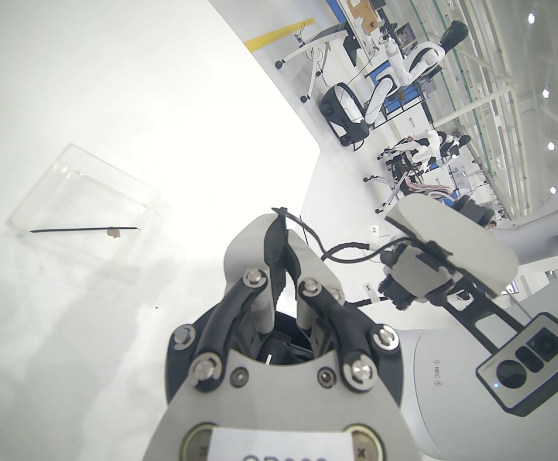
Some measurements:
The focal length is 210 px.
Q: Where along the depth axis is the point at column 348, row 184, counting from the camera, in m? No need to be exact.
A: around 2.54 m
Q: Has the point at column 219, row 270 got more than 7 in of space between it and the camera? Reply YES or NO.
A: YES
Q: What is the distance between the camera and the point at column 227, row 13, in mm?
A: around 1739 mm
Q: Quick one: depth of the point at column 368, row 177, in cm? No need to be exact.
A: around 300 cm
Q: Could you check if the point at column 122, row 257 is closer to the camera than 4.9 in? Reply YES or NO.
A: NO
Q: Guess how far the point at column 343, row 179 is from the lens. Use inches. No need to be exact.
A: around 97 in
